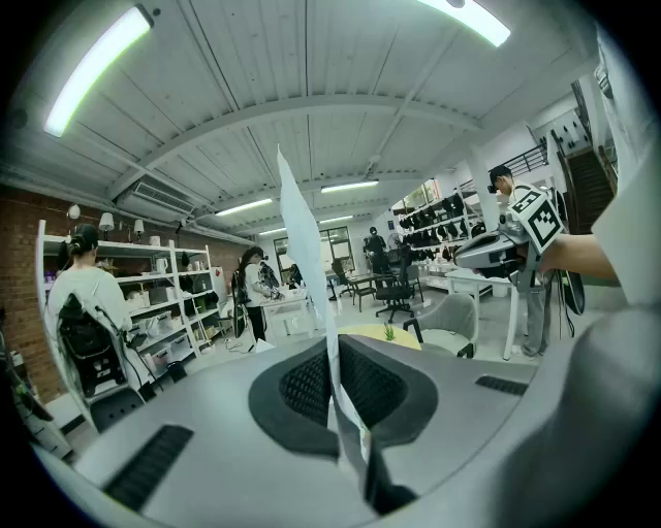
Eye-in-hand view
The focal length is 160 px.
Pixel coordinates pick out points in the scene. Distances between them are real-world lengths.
Measured point to point, point (x=292, y=172) and point (x=217, y=174) are 4ft apart.
The estimated depth of point (x=226, y=156) from the camera is 5ft.
Seen from the camera, point (x=292, y=172) lies at a depth of 8ft.
From where the picture was taken, point (x=470, y=332) is about 2ft away.
The z-distance from the camera to point (x=217, y=174) is 6ft.
Between point (x=273, y=151) and point (x=470, y=332), the distance is 9ft.
The camera is separated from point (x=217, y=166) by 6ft.
